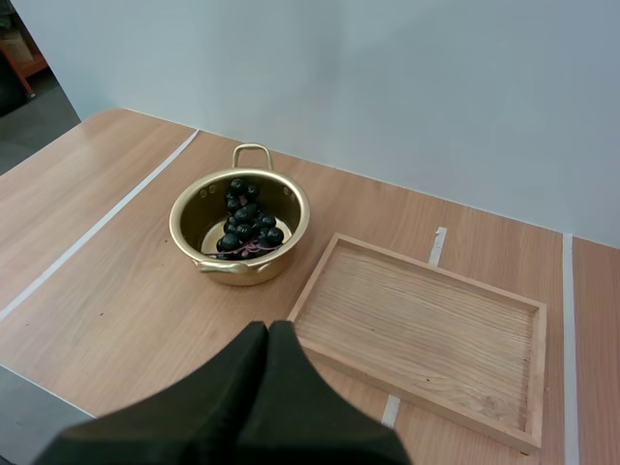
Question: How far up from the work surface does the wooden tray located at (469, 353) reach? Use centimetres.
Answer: 2.3

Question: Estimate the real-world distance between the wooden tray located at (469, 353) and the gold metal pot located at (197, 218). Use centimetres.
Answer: 36.4

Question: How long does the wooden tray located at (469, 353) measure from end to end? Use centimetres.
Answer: 26.1

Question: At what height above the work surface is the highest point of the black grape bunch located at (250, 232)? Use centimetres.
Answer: 7.5

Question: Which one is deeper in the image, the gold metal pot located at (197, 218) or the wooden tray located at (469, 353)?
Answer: gold metal pot

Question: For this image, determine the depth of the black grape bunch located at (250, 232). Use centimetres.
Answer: 43.3

